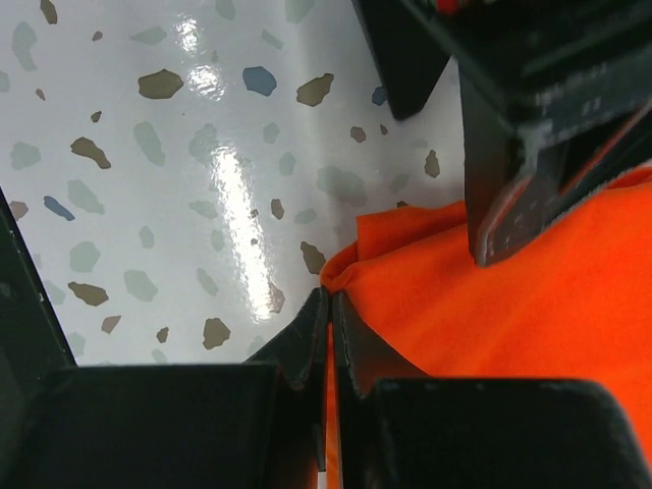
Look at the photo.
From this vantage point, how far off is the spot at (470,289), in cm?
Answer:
17.8cm
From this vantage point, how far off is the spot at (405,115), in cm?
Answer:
18.5cm
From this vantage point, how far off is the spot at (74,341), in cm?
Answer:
21.8cm
